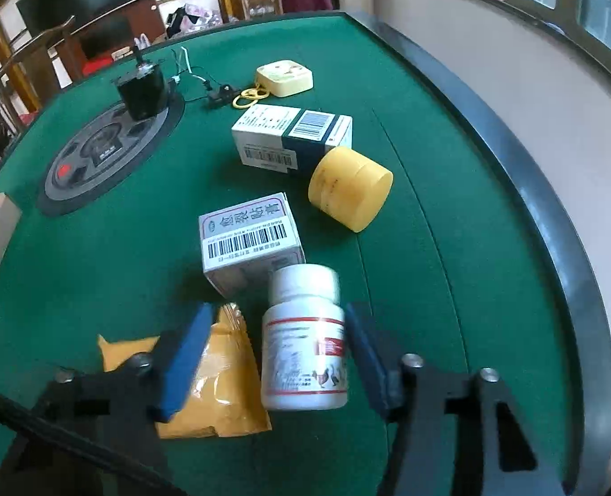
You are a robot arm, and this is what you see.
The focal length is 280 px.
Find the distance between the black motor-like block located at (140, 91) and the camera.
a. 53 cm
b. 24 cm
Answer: b
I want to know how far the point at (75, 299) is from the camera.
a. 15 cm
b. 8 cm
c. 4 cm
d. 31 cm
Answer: a
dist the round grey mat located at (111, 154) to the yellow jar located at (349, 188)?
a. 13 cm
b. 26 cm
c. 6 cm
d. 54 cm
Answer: b
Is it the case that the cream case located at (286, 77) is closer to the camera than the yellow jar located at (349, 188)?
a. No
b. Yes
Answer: a
